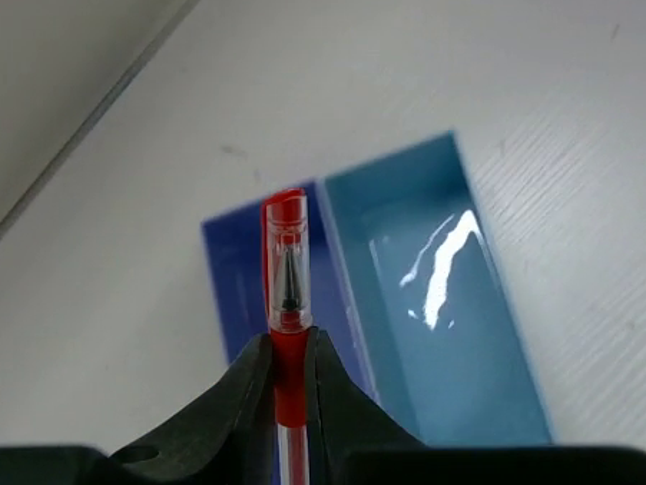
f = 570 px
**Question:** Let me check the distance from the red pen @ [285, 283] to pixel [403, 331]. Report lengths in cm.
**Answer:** My estimate is 22.4 centimeters.

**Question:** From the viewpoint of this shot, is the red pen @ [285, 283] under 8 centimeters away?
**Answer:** nope

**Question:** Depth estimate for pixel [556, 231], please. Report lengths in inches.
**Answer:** About 12.9 inches.

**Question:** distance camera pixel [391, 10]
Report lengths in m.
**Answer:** Pixel [391, 10] sits about 0.398 meters away.

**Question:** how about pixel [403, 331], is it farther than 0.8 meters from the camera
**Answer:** nope

